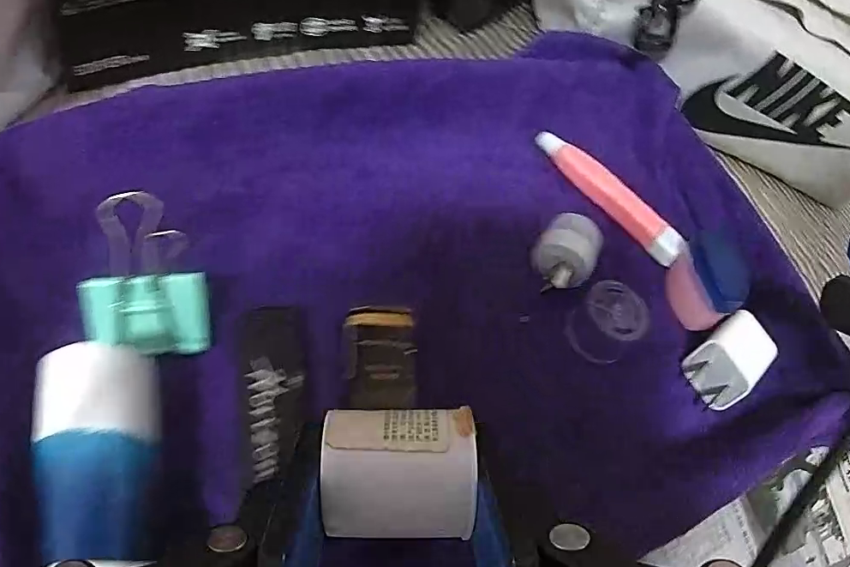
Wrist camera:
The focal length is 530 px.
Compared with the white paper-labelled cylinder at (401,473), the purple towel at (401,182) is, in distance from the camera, farther.
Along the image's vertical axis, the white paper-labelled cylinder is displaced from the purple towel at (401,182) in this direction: down.
